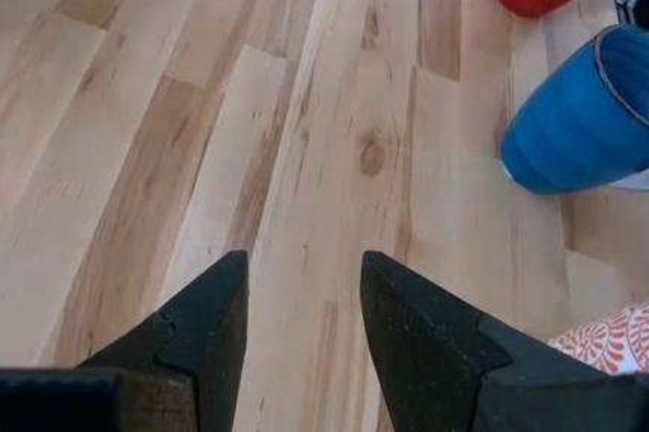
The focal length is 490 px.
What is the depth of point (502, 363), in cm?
6.1
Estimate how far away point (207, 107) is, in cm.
32.1
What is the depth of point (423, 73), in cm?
39.0
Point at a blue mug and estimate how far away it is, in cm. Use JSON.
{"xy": [619, 112], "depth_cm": 27.5}
